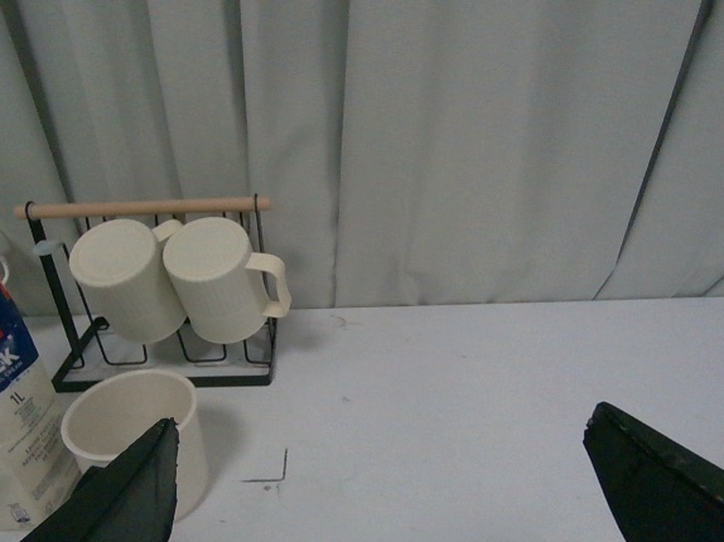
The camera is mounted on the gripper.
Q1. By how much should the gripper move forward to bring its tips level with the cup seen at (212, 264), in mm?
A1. 307 millimeters from the fingertips.

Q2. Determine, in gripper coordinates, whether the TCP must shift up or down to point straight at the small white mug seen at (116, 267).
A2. Go down.

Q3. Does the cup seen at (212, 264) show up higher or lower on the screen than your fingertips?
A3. The cup seen at (212, 264) is higher in the image.

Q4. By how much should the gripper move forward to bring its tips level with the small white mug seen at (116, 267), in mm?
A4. 305 millimeters from the fingertips.

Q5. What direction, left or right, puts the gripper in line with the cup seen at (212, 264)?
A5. I'd say left.

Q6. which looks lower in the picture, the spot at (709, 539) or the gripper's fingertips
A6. The spot at (709, 539) is lower in the picture.

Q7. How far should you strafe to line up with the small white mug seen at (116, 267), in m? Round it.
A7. It comes to 0.18 meters to the left.

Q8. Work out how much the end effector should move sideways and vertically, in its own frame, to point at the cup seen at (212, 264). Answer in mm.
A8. You'd move 100 millimeters to the left and 109 millimeters down.

